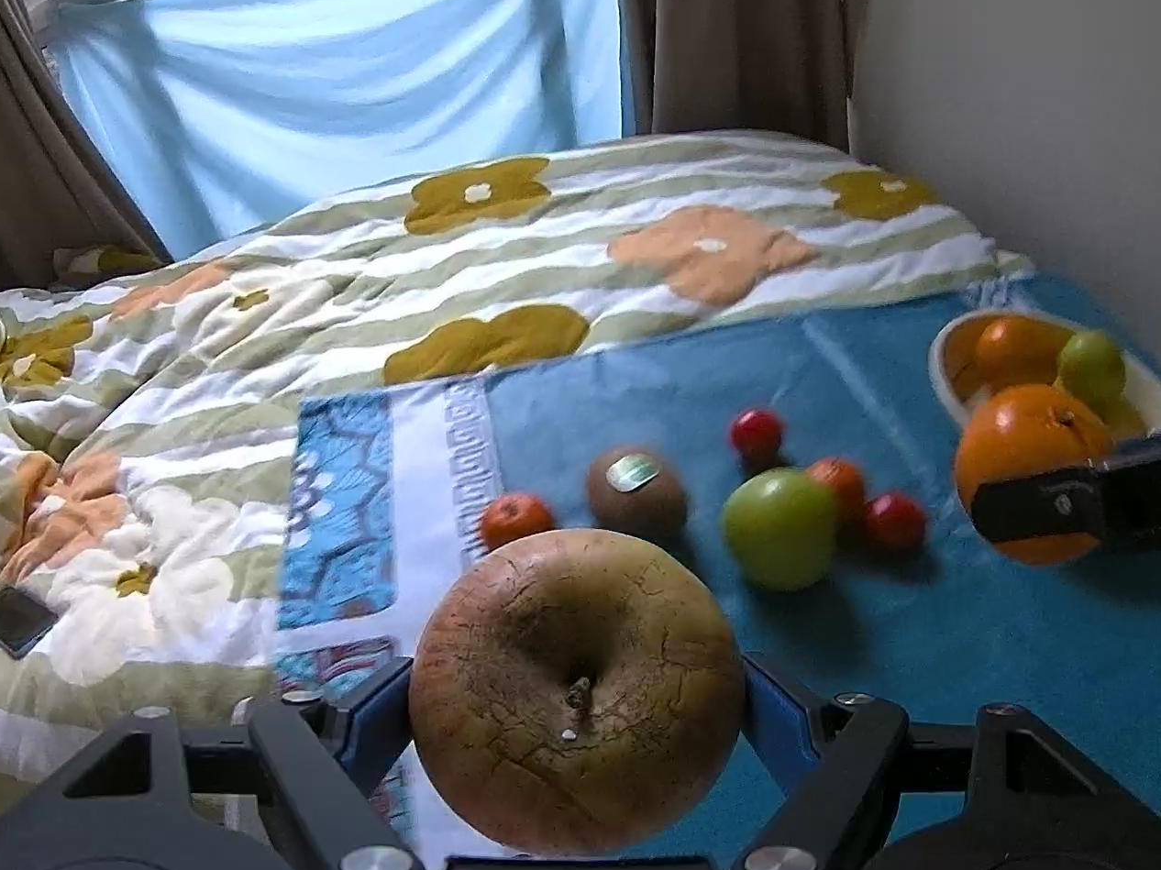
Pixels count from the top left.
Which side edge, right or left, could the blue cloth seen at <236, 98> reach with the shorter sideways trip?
left
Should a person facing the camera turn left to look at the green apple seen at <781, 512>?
yes
